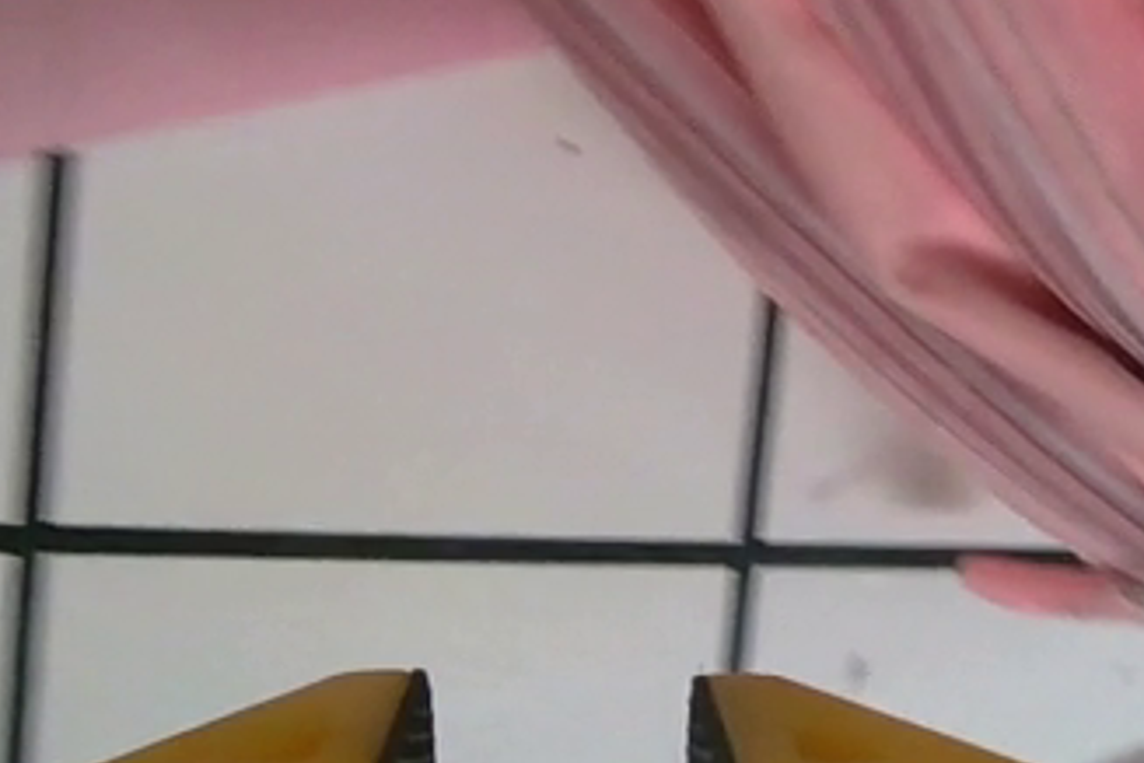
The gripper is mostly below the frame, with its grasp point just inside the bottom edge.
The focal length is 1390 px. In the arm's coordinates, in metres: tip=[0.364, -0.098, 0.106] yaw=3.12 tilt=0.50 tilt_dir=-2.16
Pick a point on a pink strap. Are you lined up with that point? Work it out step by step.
Pink strap: at (92, 36)
Spot straight below the gripper: (352, 459)
Offset right in the picture ≈ -0.033 m
Offset up in the picture ≈ 0.055 m
Picture right, in the arm's axes = (cos(yaw), sin(yaw)) = (cos(3.12), sin(3.12)) = (-1.000, 0.022)
Picture up, in the arm's axes = (-sin(yaw), cos(yaw)) = (-0.022, -1.000)
Move = offset right × picture right + offset up × picture up = -0.033 × (-1.000, 0.022) + 0.055 × (-0.022, -1.000) = (0.032, -0.056) m
Goal = tip + move = (0.364, -0.098) + (0.032, -0.056) = (0.396, -0.154) m
Distance to move = √(0.032² + (-0.056)²) = 0.064 m
Lined up (within 0.02 m)? 0.064 ≥ 0.02, so no
